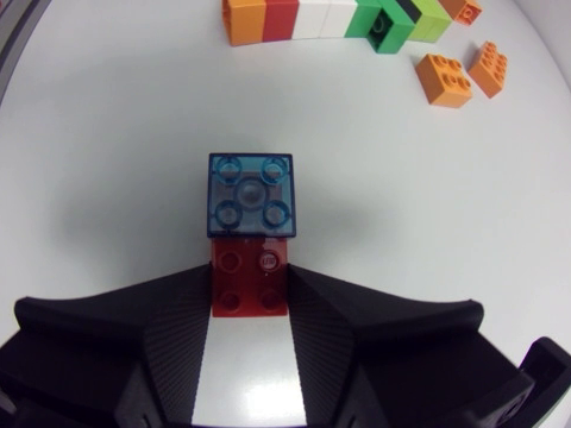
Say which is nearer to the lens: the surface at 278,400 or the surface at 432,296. surface at 278,400
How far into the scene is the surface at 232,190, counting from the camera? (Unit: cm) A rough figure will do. 10
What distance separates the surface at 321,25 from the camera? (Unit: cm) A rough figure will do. 14
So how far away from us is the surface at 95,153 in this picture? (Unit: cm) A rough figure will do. 11
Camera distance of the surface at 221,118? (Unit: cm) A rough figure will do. 13
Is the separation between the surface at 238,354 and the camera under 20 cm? yes
